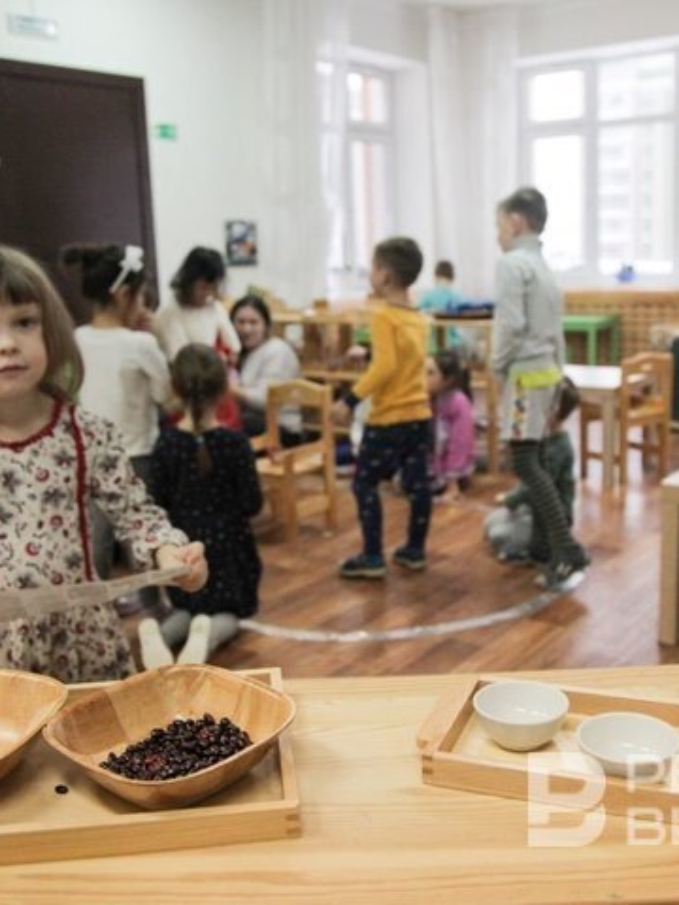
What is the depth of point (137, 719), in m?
1.063
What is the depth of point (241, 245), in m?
6.359
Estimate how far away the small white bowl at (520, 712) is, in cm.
107.1
